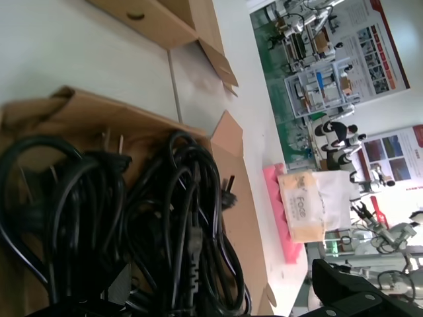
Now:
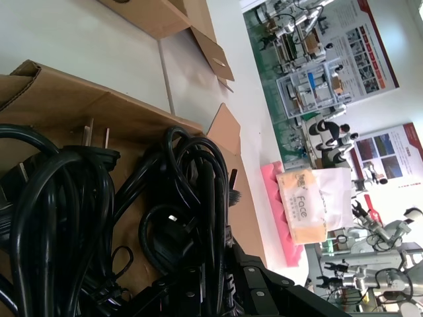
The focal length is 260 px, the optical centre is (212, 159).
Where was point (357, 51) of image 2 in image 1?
[367, 51]
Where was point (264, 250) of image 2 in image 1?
[262, 248]
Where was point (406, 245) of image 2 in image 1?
[412, 248]
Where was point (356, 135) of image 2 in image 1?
[364, 136]
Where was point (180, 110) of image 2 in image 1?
[187, 115]
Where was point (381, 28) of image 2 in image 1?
[393, 27]
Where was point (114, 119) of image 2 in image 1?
[127, 126]
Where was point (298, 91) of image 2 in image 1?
[306, 90]
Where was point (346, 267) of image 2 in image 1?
[349, 268]
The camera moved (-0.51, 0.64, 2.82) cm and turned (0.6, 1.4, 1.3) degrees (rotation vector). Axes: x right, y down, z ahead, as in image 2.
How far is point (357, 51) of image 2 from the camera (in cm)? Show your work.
Same point in image 1: (367, 51)
Lens distortion: small
Without the rotation = (367, 51) rotated by (-0.6, -1.4, -1.3) degrees = (355, 52)
Shift in x = 355 − 357 = -2 px, too small to triangulate
Estimated depth ≈ 506.5 cm
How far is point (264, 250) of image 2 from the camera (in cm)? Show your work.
Same point in image 1: (262, 248)
Lens distortion: small
Without the rotation = (262, 248) rotated by (-0.6, -1.4, -1.3) degrees = (258, 250)
Shift in x = 258 − 264 = -6 px, too small to triangulate
Estimated depth ≈ 47.1 cm
